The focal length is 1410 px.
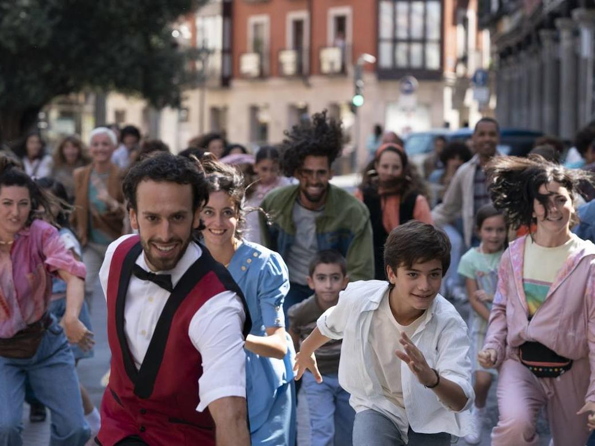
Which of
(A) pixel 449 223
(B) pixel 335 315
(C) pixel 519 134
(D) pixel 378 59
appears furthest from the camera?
(D) pixel 378 59

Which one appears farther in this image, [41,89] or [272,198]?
[41,89]

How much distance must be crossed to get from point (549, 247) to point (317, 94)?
54.4 metres

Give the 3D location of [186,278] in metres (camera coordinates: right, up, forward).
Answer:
(-0.34, -0.17, 4.27)

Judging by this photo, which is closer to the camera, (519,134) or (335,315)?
(335,315)

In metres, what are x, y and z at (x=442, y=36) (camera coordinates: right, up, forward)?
(6.17, 7.90, 59.68)

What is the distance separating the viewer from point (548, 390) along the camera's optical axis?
6456 mm

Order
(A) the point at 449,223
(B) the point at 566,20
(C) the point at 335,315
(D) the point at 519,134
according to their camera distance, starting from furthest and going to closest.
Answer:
(B) the point at 566,20 > (D) the point at 519,134 > (A) the point at 449,223 > (C) the point at 335,315

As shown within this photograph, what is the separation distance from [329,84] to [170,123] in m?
10.0

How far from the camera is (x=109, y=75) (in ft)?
91.4

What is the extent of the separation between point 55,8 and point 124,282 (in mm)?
23022

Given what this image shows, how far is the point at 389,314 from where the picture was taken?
547 centimetres

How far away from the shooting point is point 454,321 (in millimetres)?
5337

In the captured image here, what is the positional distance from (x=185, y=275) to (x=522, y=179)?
2840 mm

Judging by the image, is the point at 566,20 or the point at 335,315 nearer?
the point at 335,315

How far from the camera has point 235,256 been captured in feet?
20.2

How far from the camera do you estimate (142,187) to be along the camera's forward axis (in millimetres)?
4311

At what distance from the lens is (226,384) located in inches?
161

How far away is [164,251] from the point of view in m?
4.25

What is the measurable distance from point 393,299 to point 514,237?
3618 millimetres

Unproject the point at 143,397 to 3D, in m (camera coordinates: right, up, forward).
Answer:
(-0.47, -0.54, 4.35)

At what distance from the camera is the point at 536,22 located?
39.0 metres

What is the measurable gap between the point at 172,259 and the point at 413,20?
2209 inches
